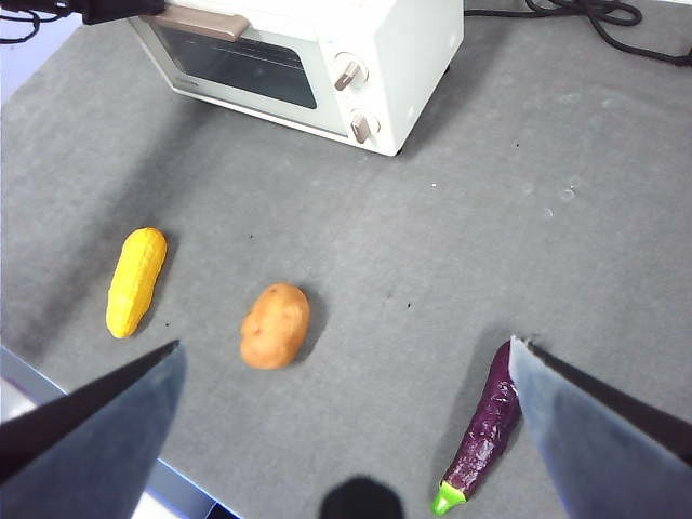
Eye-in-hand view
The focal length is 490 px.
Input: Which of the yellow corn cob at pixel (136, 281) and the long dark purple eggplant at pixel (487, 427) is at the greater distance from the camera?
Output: It would be the yellow corn cob.
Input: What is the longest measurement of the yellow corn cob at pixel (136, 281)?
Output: Somewhere around 13.5 centimetres.
